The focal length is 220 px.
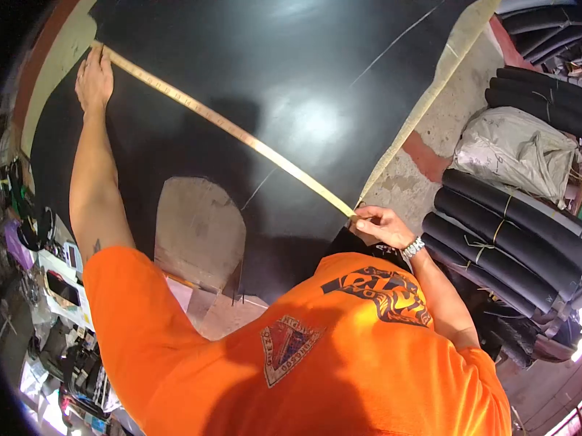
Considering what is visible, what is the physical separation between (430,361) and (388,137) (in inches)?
15.74

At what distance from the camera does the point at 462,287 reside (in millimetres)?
1641

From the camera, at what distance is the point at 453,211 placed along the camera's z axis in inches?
54.11

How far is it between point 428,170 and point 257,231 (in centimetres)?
145.1

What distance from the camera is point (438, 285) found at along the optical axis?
0.343 m

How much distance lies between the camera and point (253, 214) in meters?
0.437

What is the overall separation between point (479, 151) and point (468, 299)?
5.635 feet

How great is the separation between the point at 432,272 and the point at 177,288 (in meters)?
0.587

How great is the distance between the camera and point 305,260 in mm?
491

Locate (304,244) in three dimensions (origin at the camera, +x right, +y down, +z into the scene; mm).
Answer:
(28, 55, 473)

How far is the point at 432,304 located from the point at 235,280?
424mm

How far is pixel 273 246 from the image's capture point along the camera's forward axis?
0.464 meters

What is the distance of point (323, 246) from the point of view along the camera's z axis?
1.590 feet

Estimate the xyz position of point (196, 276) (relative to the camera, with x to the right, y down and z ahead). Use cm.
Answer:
(-22.2, 13.2, 47.6)

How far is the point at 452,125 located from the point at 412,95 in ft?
4.394

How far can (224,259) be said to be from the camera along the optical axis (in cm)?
46.4

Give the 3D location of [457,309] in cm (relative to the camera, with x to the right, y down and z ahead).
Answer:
(30.4, 16.9, 30.3)

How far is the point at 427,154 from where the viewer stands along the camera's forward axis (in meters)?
1.334
